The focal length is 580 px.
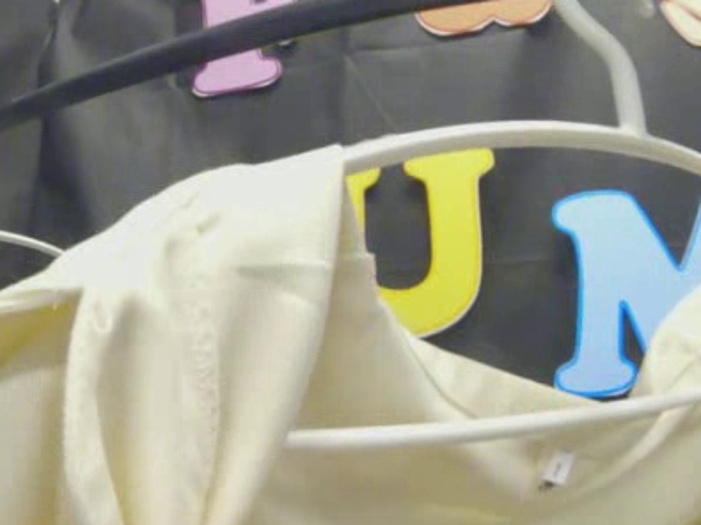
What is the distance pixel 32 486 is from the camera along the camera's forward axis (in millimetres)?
115

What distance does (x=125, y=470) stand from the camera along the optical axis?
98 mm

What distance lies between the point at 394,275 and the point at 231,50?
578mm

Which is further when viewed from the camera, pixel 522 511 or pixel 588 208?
pixel 588 208

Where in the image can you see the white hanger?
[565, 133]

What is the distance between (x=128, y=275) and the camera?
0.358 feet

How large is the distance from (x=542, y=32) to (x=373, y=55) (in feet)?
0.956

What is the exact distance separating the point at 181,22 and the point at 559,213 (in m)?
0.775

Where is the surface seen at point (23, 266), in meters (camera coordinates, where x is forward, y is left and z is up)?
(0.903, 0.587, -0.011)

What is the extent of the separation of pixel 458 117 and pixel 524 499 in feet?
2.380

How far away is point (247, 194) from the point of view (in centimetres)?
13.3

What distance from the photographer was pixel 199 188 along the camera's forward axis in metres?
0.136

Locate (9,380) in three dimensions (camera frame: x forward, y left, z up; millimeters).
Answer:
(118, 82, -35)

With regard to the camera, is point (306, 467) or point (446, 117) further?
point (446, 117)

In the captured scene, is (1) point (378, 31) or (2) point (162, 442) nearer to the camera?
(2) point (162, 442)

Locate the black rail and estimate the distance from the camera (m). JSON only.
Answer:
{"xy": [368, 7], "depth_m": 0.234}

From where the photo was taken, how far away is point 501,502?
0.680ft

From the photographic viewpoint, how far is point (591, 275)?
745 mm

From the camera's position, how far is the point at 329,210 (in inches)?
5.32
